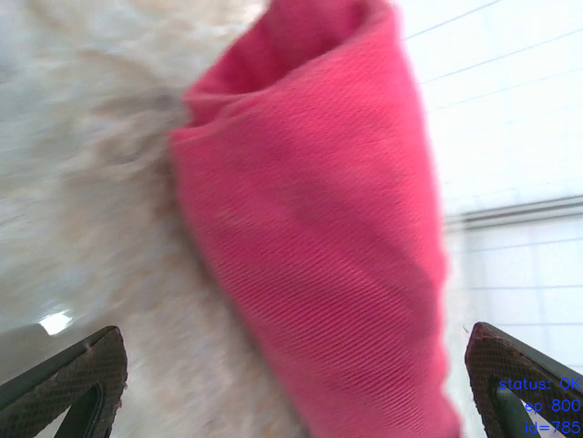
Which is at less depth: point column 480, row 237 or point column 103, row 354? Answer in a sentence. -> Between point column 480, row 237 and point column 103, row 354, the one closer to the camera is point column 103, row 354.
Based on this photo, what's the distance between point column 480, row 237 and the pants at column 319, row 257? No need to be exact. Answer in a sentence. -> Between point column 480, row 237 and the pants at column 319, row 257, the distance is 81 centimetres.
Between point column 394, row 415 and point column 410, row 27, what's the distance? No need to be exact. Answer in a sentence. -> The straight-line distance between point column 394, row 415 and point column 410, row 27 is 42 centimetres.
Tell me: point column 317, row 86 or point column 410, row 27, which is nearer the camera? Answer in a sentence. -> The nearer to the camera, of point column 317, row 86 and point column 410, row 27, is point column 317, row 86.
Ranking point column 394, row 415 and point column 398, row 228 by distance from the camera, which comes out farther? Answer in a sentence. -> Depth comparison of point column 394, row 415 and point column 398, row 228: the farther is point column 394, row 415.
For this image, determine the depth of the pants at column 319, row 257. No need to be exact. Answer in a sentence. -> Relative to the camera, the pants at column 319, row 257 sits at a depth of 11 centimetres.
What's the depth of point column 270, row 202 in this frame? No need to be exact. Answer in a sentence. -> Relative to the camera, point column 270, row 202 sits at a depth of 11 centimetres.
